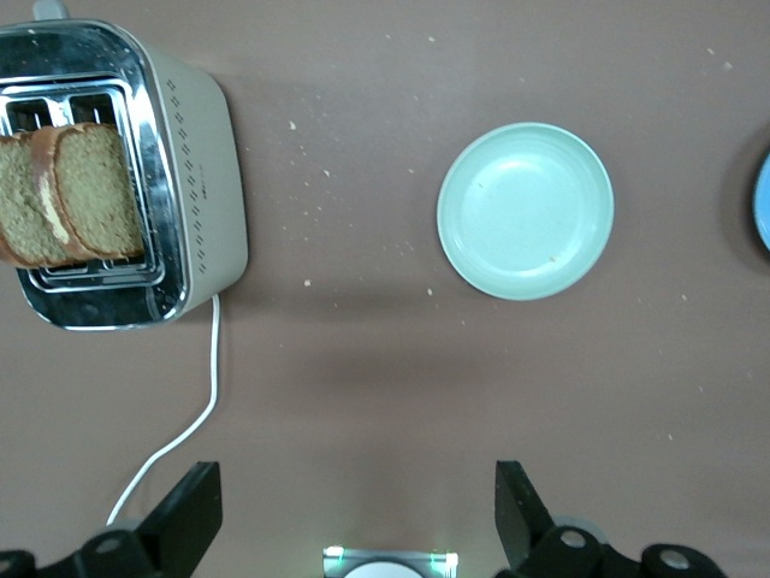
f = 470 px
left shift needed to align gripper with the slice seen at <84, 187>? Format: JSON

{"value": true}

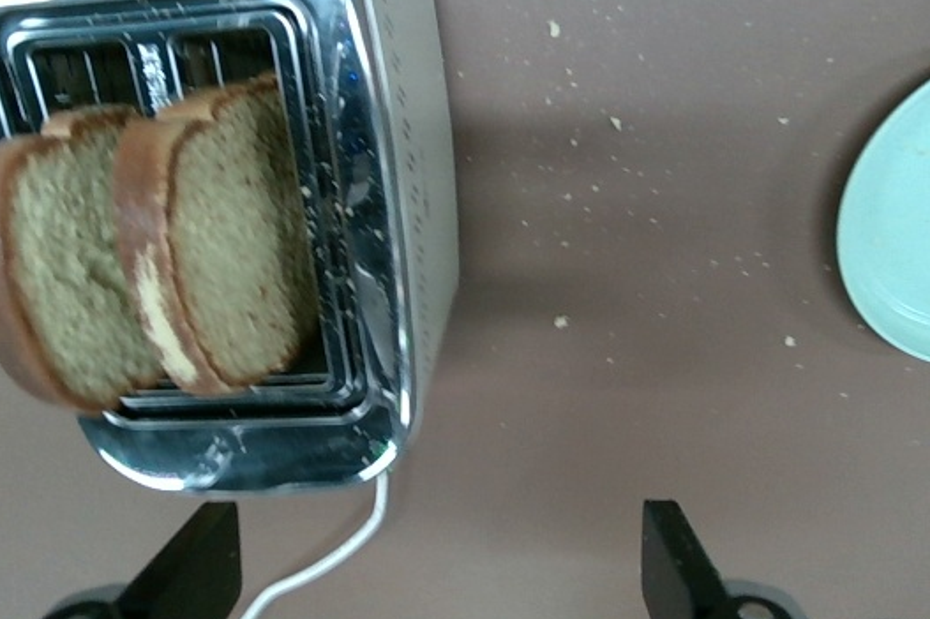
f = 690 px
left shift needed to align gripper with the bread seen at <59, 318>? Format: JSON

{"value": true}

